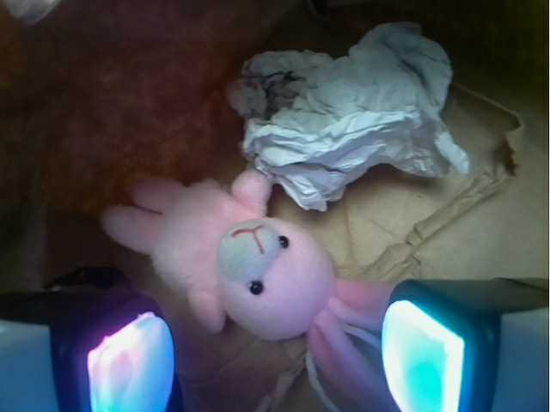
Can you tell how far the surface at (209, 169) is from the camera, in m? 0.126
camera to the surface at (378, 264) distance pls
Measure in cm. 9.5
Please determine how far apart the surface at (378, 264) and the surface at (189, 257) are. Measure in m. 0.064
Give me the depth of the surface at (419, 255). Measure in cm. 9.4
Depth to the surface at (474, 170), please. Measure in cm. 8.9
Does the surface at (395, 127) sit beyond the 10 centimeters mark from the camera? No
